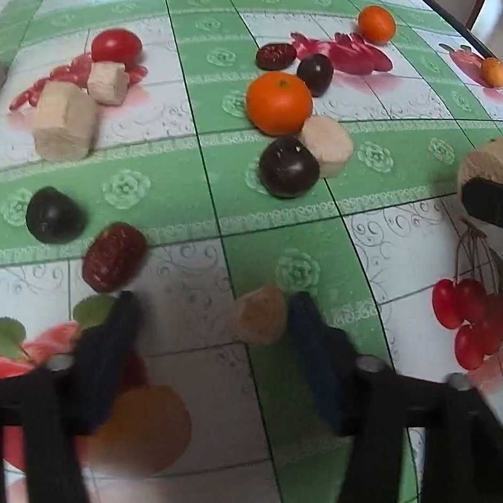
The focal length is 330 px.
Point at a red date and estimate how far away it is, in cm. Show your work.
Pixel: (115, 256)
Edge pixels: (92, 243), (136, 274)
Size in pixels = sqrt((136 - 92)**2 + (274 - 243)**2) = 54 px
True size ~ 2.1 cm
Distance = focal length * true size / size in pixels = 330 * 2.1 / 54 = 12.8 cm
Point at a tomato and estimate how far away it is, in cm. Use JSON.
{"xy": [118, 45], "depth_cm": 17.7}
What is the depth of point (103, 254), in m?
0.118
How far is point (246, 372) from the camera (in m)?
0.112
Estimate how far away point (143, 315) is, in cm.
12.2
